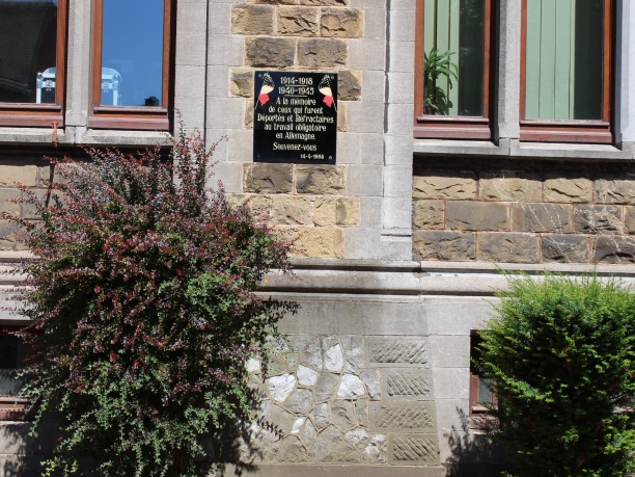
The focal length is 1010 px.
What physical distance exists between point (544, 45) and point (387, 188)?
1.99 meters

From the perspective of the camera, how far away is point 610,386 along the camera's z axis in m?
7.14

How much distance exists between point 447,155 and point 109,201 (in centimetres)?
281

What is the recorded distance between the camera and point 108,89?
8311 mm

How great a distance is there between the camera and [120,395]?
682 centimetres

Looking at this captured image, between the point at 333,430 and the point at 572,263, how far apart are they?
2412mm

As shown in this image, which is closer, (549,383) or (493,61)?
(549,383)

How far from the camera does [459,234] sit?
27.1 feet

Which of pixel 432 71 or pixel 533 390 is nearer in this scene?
pixel 533 390

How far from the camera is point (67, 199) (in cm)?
767

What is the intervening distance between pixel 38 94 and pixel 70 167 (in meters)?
0.87

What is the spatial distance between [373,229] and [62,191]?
2.42m

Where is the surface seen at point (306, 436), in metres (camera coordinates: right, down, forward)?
(-0.08, 1.50, 7.64)

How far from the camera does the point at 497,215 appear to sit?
8287mm

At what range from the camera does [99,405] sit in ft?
22.7

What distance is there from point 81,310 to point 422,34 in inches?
146

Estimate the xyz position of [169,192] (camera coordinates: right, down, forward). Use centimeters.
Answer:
(-104, -32, 707)

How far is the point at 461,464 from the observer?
798 cm

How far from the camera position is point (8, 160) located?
26.2ft

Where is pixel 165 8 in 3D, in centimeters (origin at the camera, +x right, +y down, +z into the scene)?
(-126, -190, 833)
